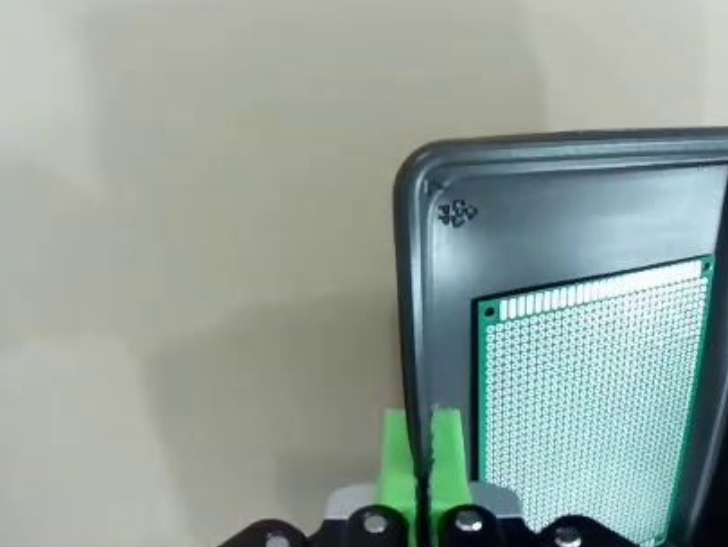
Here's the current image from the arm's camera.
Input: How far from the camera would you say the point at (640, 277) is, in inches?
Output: 6.2
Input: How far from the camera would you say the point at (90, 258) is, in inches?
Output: 7.1
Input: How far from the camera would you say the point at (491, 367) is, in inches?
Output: 6.1
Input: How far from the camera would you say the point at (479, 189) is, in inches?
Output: 5.4
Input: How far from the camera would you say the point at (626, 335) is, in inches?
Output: 6.4
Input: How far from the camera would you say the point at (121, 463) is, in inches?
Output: 7.8
